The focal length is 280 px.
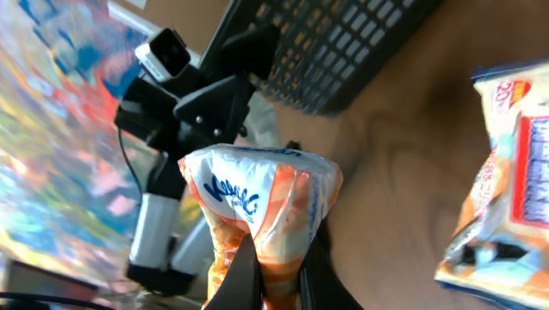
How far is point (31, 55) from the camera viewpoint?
85.0 cm

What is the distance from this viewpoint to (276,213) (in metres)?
0.076

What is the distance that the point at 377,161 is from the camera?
1.340 ft

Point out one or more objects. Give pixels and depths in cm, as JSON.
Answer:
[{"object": "basket", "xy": [344, 38], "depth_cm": 45.5}, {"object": "packet", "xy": [258, 202], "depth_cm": 7.9}]

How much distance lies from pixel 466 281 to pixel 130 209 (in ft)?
4.377

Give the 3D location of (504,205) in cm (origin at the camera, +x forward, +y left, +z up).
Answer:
(21.6, -17.8, -3.9)

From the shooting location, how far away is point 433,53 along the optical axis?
404 millimetres

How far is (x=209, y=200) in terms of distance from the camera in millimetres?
92

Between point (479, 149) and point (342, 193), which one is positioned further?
point (342, 193)

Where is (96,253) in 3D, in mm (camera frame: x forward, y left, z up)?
(1450, 932, -516)

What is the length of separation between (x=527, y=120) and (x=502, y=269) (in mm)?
113

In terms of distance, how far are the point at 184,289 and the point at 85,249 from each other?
1.248 m

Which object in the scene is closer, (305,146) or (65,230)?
(305,146)

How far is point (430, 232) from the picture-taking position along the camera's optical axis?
0.296m

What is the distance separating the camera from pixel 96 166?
1110 millimetres

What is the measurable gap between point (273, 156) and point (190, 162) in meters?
0.029

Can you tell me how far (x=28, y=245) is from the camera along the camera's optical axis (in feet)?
4.530

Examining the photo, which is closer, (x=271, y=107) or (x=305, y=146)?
(x=305, y=146)
